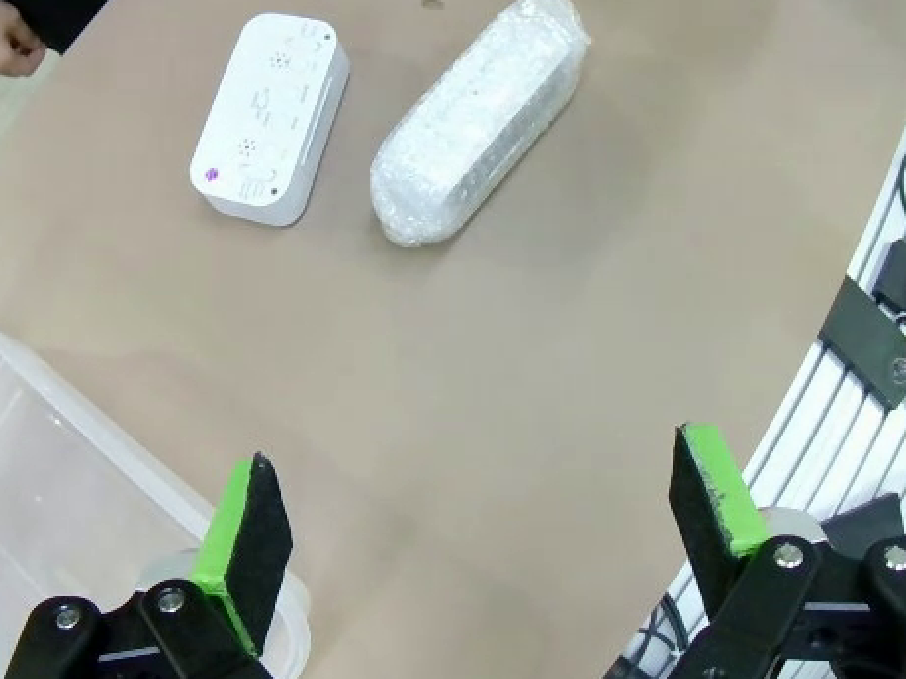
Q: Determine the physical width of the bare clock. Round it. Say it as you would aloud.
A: eight centimetres
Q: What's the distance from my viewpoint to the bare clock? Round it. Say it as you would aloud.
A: forty-four centimetres
